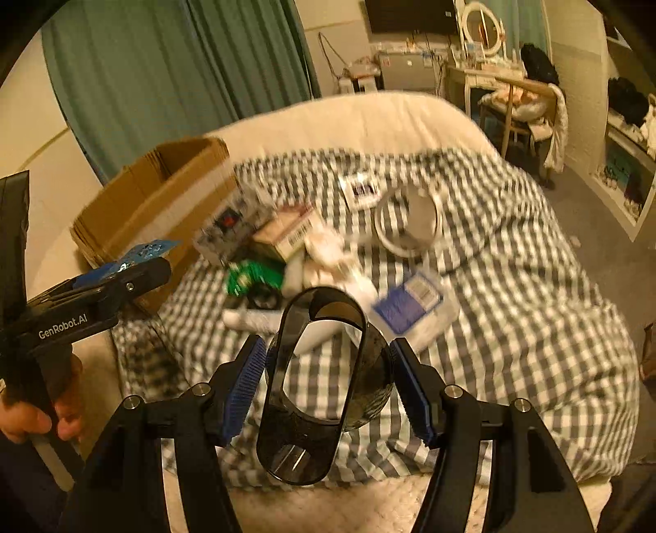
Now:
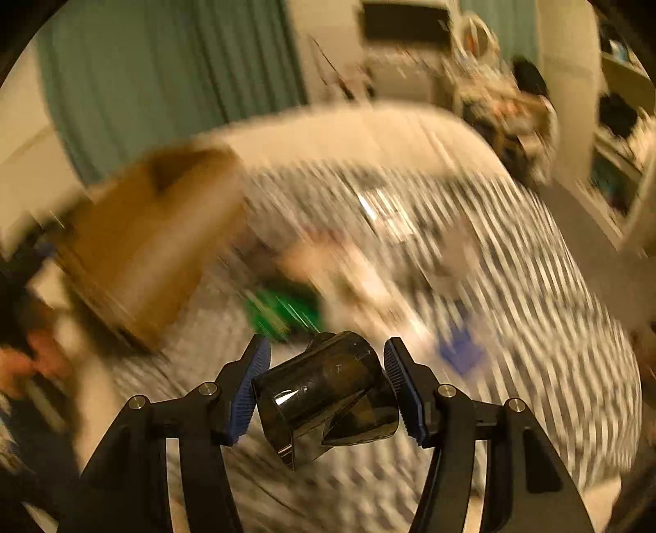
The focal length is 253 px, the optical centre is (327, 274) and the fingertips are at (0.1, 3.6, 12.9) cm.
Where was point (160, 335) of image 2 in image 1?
[156, 300]
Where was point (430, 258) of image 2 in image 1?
[397, 228]
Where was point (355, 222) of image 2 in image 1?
[332, 199]
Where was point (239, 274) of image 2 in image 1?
[224, 248]
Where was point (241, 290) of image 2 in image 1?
[226, 262]
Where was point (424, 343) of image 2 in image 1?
[367, 301]
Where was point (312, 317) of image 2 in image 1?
[278, 282]
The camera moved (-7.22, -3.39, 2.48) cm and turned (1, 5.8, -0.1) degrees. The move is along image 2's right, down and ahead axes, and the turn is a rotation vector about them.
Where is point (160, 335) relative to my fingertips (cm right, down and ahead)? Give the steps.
Same point in image 1: (156, 300)
Lens distortion: too large to triangulate
Depth ≈ 24.3 cm
Right of the camera ≈ -19.7 cm
Down from the camera ≈ 7.1 cm
From the fingertips = (right, down, depth) - fingertips = (-19.7, 7.1, 24.3) - (0.1, 3.6, 12.9) = (-19.8, 3.5, 11.4) cm
Would closing now pinch that exact spot? no
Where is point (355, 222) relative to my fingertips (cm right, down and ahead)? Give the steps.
Same point in image 1: (332, 199)
Lens distortion: small
Without the rotation = (332, 199) rotated by (-1, -5.8, 0.1) degrees = (307, 204)
Shift in x = 307 - 355 = -48 px
Pixels from centre = 307 - 327 = -20 px
Depth = (focal length * move right - pixels from centre * move ahead) / shift = (253 * (-7.22) - (-20) * 2.48) / (-48) = (-1826.66 - (-49.6)) / (-48) = -1777.06 / (-48) = 37.0 cm
Right of the camera ≈ 4.1 cm
Down from the camera ≈ -7.9 cm
From the fingertips = (right, down, depth) - fingertips = (4.1, -7.9, 37.0) - (0.1, 3.6, 12.9) = (4.0, -11.5, 24.1) cm
Would closing now pinch that exact spot? no
